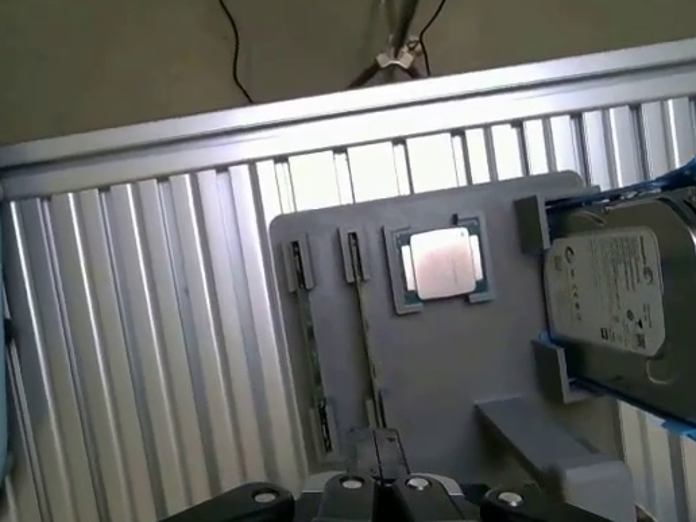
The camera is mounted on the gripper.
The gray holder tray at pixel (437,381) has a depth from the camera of 35 cm.
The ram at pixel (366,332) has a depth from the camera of 34 cm.
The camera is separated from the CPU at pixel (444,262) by 34 cm.
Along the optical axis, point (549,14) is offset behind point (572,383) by 89 cm.
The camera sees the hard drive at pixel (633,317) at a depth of 26 cm.
